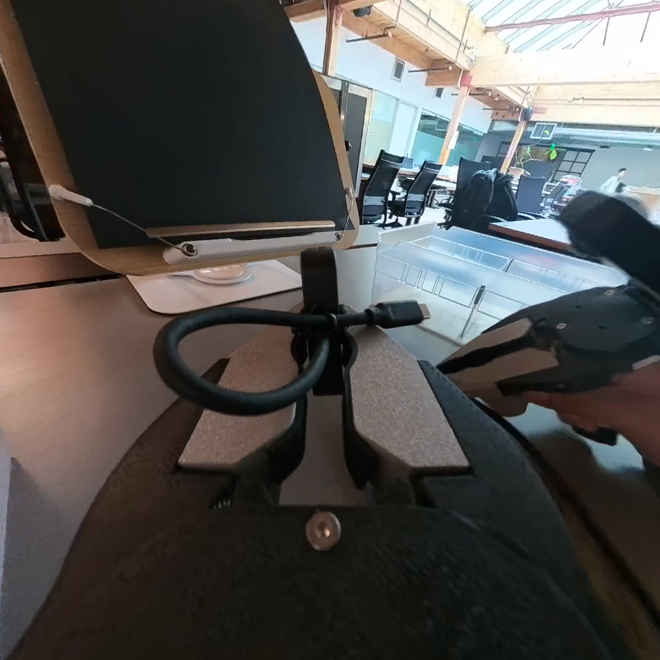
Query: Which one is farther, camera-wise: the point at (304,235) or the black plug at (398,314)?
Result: The point at (304,235), it's more distant.
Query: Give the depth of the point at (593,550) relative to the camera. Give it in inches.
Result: It's about 7.0in away.
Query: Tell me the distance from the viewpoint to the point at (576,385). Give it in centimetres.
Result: That's 18.6cm.
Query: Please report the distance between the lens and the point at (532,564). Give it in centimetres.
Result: Roughly 4.9cm from the viewpoint.
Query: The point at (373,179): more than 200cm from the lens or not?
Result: Yep.
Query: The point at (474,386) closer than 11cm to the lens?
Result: Nope.
